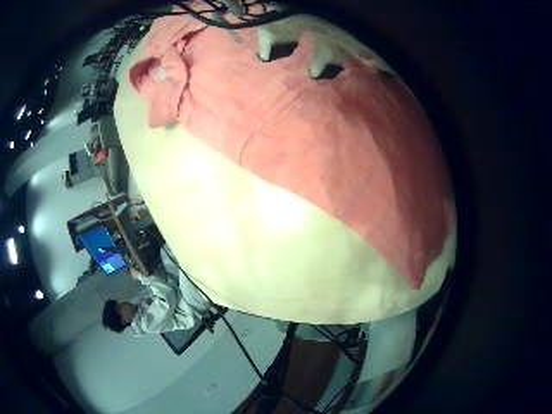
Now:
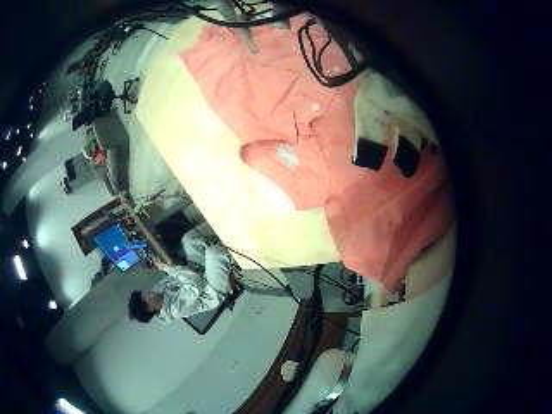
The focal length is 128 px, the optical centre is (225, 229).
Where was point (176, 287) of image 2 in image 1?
[151, 299]
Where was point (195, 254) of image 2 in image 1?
[173, 269]
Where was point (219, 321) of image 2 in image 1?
[198, 342]
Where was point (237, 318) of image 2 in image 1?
[217, 340]
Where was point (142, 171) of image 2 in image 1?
[140, 175]
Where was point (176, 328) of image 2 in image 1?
[152, 342]
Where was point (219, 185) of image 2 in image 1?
[161, 187]
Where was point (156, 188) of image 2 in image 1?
hidden
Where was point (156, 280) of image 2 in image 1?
[138, 288]
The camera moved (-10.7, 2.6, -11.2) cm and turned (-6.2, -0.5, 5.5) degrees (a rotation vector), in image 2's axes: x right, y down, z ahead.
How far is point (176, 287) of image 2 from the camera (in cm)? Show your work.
Match in image 1: (151, 299)
Lens distortion: too large to triangulate
Depth by eye ≈ 103.4 cm
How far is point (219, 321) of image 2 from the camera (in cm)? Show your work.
Match in image 1: (198, 342)
Lens distortion: too large to triangulate
Depth by eye ≈ 171.4 cm
